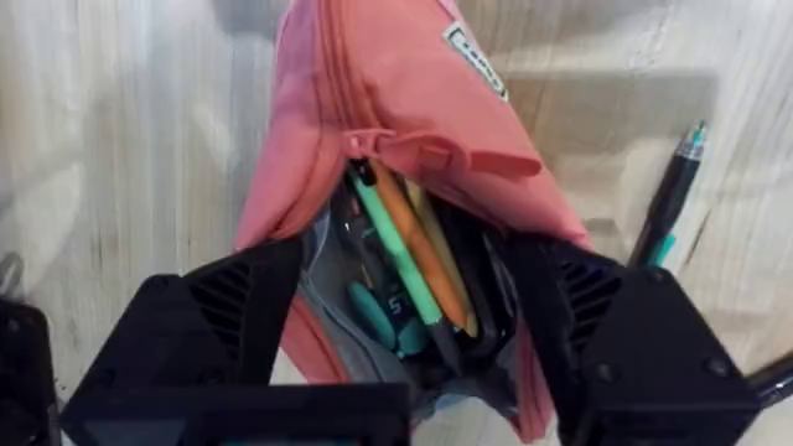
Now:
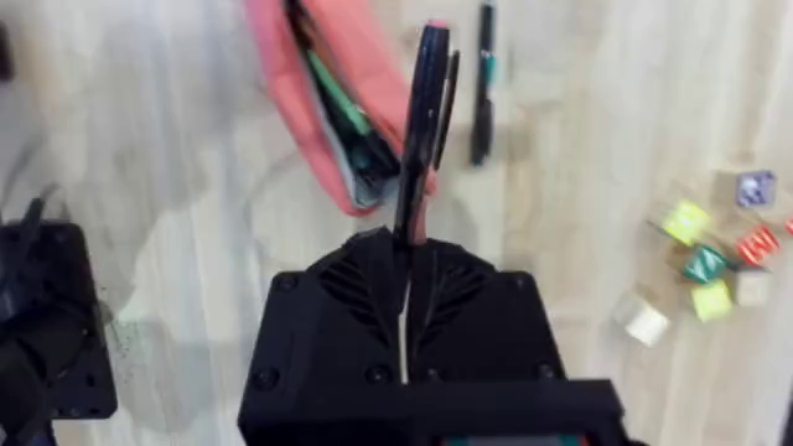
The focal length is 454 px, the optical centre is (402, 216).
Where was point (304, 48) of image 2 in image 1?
[358, 187]
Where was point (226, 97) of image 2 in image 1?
[244, 202]
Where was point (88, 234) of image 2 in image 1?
[52, 325]
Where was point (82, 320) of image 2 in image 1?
[27, 422]
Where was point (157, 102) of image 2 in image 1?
[153, 188]
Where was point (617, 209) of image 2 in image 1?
out of view
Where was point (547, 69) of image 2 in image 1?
[760, 276]
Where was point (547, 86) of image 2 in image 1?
[751, 299]
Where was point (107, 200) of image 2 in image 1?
[78, 291]
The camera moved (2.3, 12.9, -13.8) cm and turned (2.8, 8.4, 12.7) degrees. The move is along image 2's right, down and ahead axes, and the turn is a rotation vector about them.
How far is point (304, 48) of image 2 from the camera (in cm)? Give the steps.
In image 1: (358, 187)
Lens distortion: small
Without the rotation = (358, 187) rotated by (-2.8, -8.4, -12.7) degrees = (287, 227)
Shift in y = 227 - 48 = 179 px
Pixels from centre = 227 - 216 = 11 px
Depth = (focal length · move down - pixels from centre · move ahead) / shift = (454 · 12.9 - 11 · (-13.8)) / 179 = (5856.6 - (-151.8)) / 179 = 6008.4 / 179 = 33.6 cm
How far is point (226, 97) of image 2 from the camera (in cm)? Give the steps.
In image 1: (244, 202)
Lens distortion: small
Without the rotation = (244, 202) rotated by (-2.8, -8.4, -12.7) degrees = (168, 269)
Shift in y = 269 - 97 = 172 px
Pixels from centre = 269 - 216 = 53 px
Depth = (focal length · move down - pixels from centre · move ahead) / shift = (454 · 12.9 - 53 · (-13.8)) / 172 = (5856.6 - (-731.4)) / 172 = 6588 / 172 = 38.3 cm
